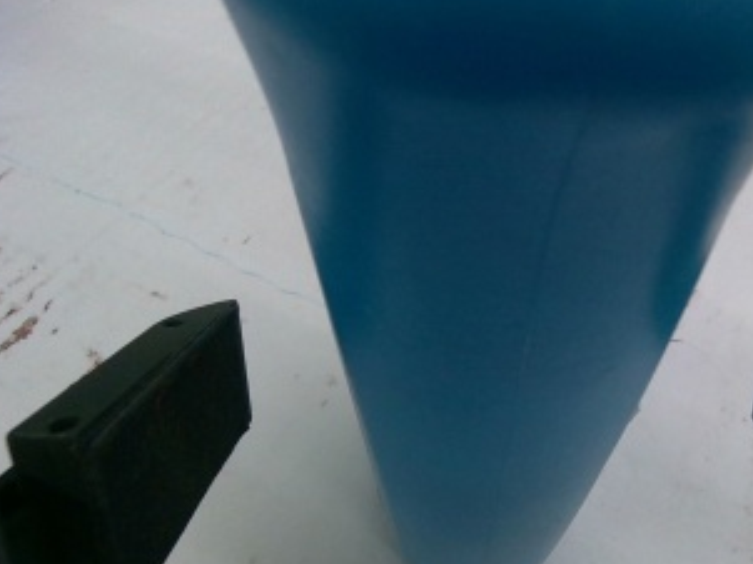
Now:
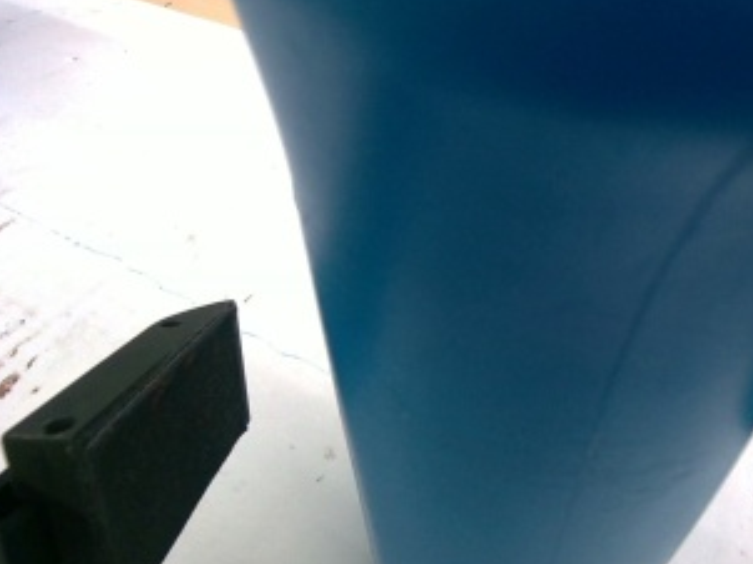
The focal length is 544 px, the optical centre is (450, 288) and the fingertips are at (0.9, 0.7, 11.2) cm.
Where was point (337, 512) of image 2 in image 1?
[341, 432]
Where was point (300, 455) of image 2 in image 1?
[304, 383]
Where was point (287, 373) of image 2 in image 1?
[288, 309]
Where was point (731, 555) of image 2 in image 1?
[697, 460]
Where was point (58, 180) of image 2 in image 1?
[51, 128]
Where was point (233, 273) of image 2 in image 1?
[231, 214]
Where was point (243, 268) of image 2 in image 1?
[240, 209]
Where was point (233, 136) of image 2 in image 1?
[221, 76]
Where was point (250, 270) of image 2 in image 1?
[247, 211]
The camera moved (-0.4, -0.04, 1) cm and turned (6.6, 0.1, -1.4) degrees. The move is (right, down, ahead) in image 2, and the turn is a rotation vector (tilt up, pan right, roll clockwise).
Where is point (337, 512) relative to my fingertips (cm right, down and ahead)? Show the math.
In image 1: (341, 432)
Lens distortion: small, but the parallax is too slight for a reliable depth
Depth ≈ 15.7 cm
Right of the camera = (x − centre x) × depth ÷ focal length = (337 − 450) × 15.7 ÷ 544 = -3.3 cm
Down from the camera = (y − centre y) × depth ÷ focal length = (512 − 288) × 15.7 ÷ 544 = 6.5 cm
From the fingertips = (right, down, depth) − fingertips = (-3.3, 6.5, 15.7) − (0.9, 0.7, 11.2) = (-4.2, 5.8, 4.5) cm
Is that point where the fingertips would close? no
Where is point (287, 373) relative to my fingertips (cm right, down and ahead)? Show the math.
In image 1: (288, 309)
Lens distortion: small
Corrected for the turn = (288, 309) rotated by (-6.6, -0.1, 1.4) degrees = (284, 368)
Disparity in y = 368 − 373 = -5 px, too small to triangulate
Depth ≈ 19.0 cm
Right of the camera = (x − centre x) × depth ÷ focal length = (287 − 450) × 19.0 ÷ 544 = -5.7 cm
Down from the camera = (y − centre y) × depth ÷ focal length = (373 − 288) × 19.0 ÷ 544 = 3.0 cm
From the fingertips = (right, down, depth) − fingertips = (-5.7, 3.0, 19.0) − (0.9, 0.7, 11.2) = (-6.6, 2.3, 7.8) cm
Is that point where the fingertips would close? no
